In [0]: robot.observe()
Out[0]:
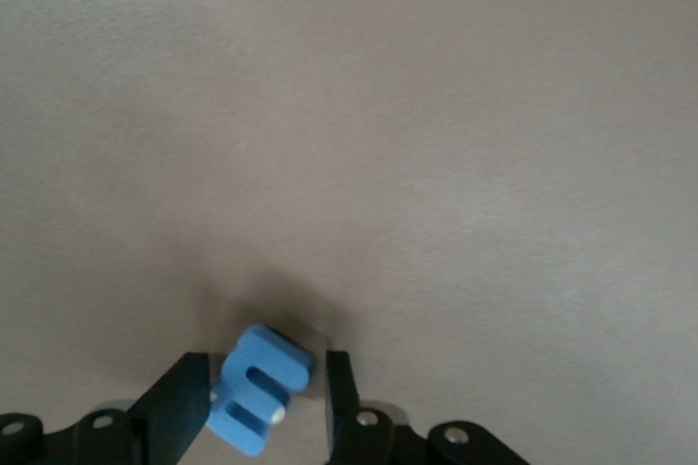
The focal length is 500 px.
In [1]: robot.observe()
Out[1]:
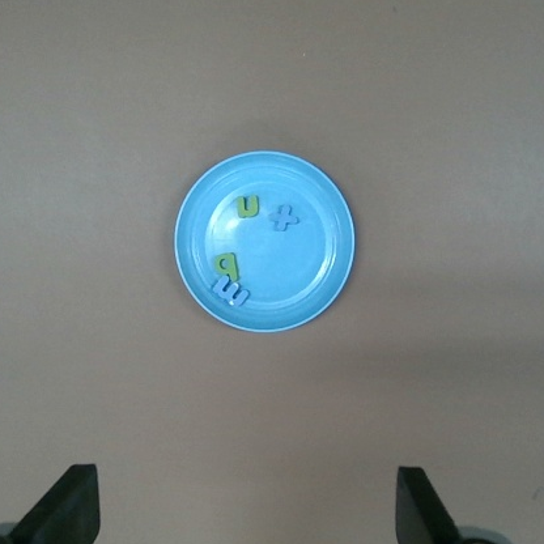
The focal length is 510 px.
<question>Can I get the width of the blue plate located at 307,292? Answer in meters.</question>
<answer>Looks like 0.200 metres.</answer>
